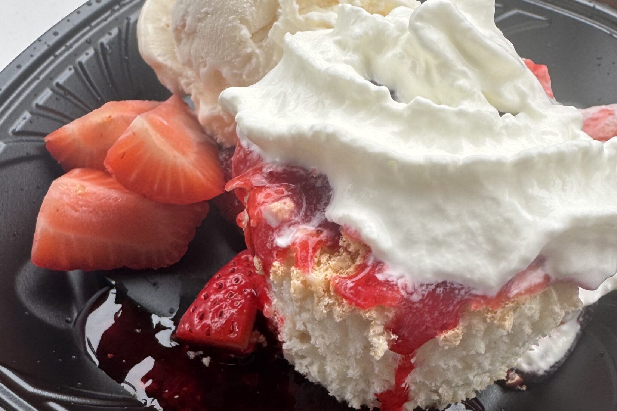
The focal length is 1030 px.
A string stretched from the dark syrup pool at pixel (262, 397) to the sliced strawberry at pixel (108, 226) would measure 44mm.
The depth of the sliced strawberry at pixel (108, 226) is 189mm.
